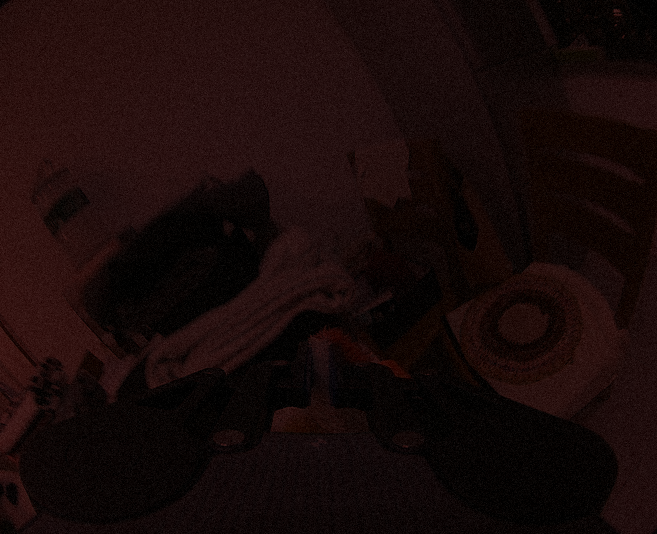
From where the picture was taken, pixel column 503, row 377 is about 58.6 cm away.
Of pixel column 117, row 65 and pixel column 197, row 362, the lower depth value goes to pixel column 197, row 362.
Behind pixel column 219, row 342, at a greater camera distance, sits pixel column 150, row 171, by 48.4 cm.
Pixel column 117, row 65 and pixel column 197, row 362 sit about 105.1 cm from each other.
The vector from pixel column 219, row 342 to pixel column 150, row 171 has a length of 78.4 cm.
